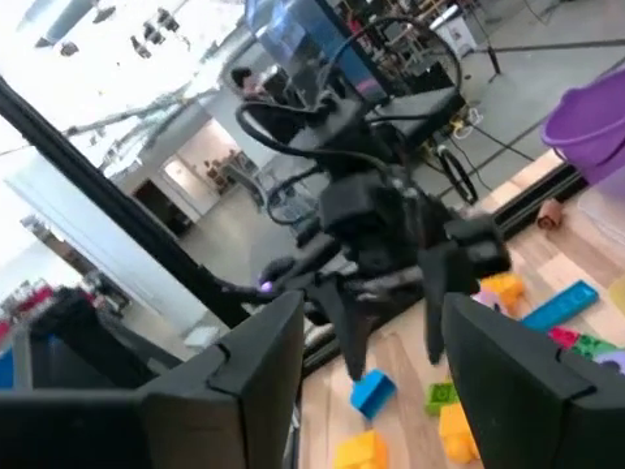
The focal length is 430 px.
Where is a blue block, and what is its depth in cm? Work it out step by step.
Location: (374, 390)
Edges: (356, 408), (386, 375)
Size in pixels = sqrt((386 - 356)^2 + (408 - 375)^2) = 45 px
Real size ≈ 6.2 cm
Distance from the camera = focal length * real size / size in pixels = 430 * 6.2 / 45 = 59.2 cm
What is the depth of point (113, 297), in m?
4.32
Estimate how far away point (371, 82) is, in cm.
92.2
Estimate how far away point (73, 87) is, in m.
3.65
